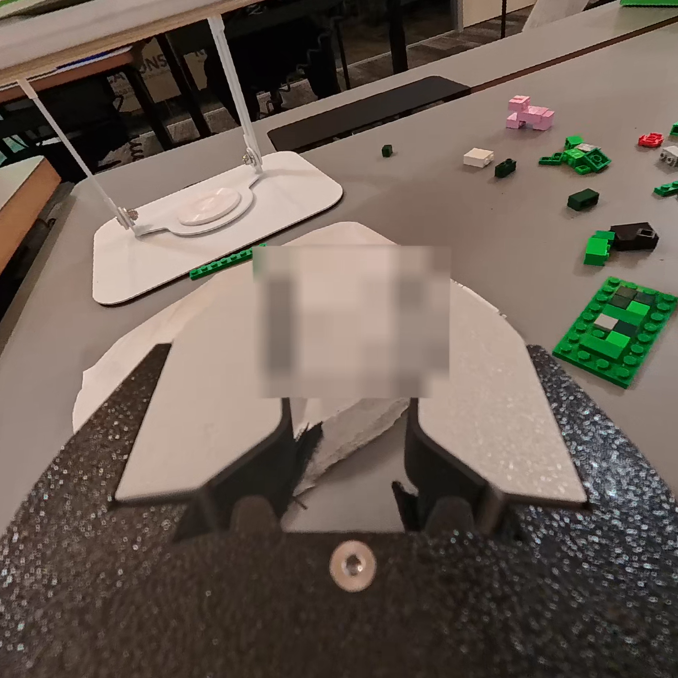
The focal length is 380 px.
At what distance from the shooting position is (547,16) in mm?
2159

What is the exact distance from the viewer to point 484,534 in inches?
2.77

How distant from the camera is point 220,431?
0.074m

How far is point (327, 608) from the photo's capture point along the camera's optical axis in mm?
50

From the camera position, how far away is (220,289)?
0.791 ft

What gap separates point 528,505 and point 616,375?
14.1 centimetres

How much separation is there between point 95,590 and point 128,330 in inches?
9.94

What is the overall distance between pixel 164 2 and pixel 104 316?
22.0 centimetres

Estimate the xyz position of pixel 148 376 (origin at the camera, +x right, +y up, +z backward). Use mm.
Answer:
(-41, -7, -85)

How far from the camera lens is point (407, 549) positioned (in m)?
0.054

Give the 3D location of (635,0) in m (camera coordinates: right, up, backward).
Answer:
(0.447, 0.511, -0.510)

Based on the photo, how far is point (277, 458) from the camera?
7.5 cm

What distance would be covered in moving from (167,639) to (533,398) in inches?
2.75

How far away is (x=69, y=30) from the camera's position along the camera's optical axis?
0.712 ft

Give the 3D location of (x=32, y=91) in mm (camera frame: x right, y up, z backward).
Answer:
(-208, 170, -250)

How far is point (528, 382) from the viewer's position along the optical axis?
0.082 m
